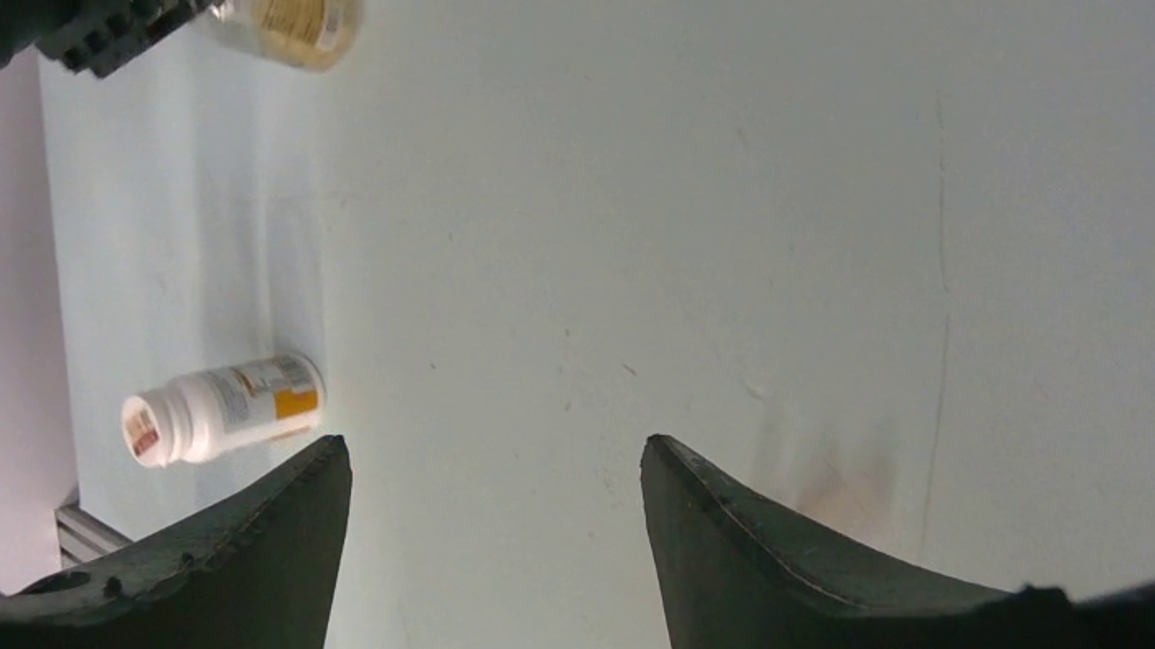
Q1. The bottle located at <228, 407> less wide than 3.2 cm?
A1. No.

Q2. How far into the scene is the bottle located at <228, 407>, counting from the camera? (in centimeters) Digits only.
A2. 38.5

Q3. Determine the length of the bottle located at <228, 407>. (in centimeters) Digits only.
A3. 11.0

